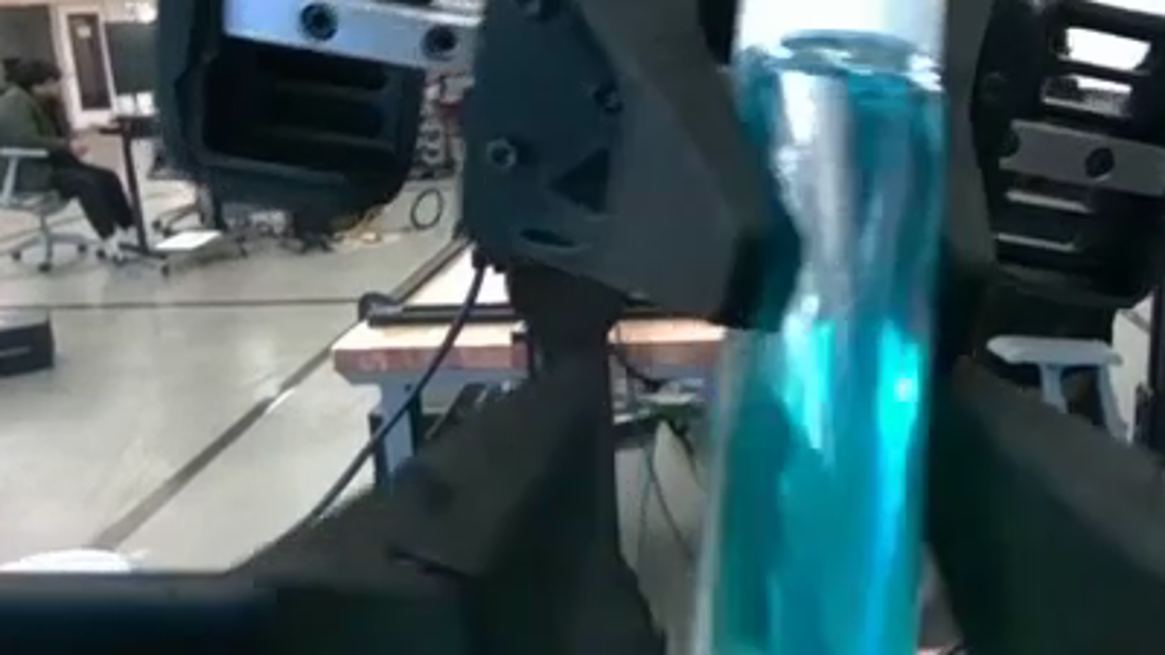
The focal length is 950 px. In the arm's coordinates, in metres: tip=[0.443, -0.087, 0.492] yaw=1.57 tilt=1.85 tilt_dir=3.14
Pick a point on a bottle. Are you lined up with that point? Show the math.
Bottle: at (825, 312)
Where the gripper would land, going straight down: (766, 398)
Error right in the image: about 0.004 m
Error up in the image: about -0.016 m (measured parallel to the ground, though from here the point appears above the landing spot)
Image right, in the arm's axes = (cos(yaw), sin(yaw)) = (cos(1.57), sin(1.57)) = (0.001, 1.000)
Image up, in the arm's axes = (-sin(yaw), cos(yaw)) = (-1.000, 0.001)
Move = error right * image right + error up * image up = 0.004 * (0.001, 1.000) + (-0.016) * (-1.000, 0.001) = (0.016, 0.004) m
Target = tip + move = (0.443, -0.087) + (0.016, 0.004) = (0.459, -0.083) m
Distance to move = sqrt(0.016^2 + 0.004^2) = 0.016 m
Lined up (within 0.02 m)? 0.016 < 0.02, so yes
